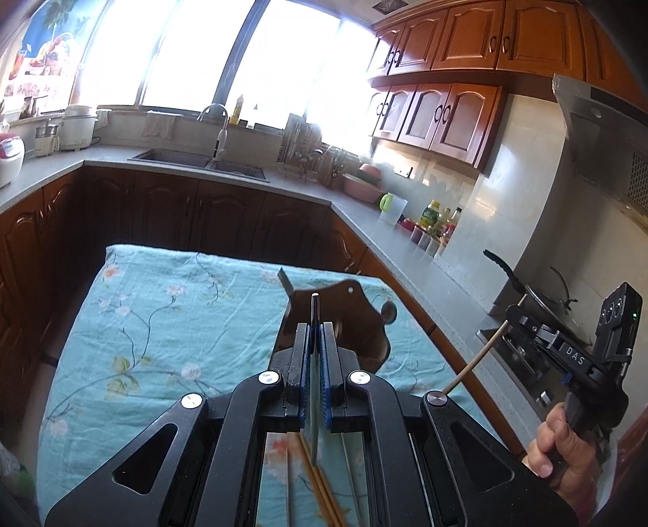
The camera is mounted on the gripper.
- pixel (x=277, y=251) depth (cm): 141.5
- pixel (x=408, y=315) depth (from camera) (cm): 66.5
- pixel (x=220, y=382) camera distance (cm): 32.2
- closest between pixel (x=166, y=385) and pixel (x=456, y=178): pixel (x=166, y=385)
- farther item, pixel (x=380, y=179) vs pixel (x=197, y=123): pixel (x=380, y=179)
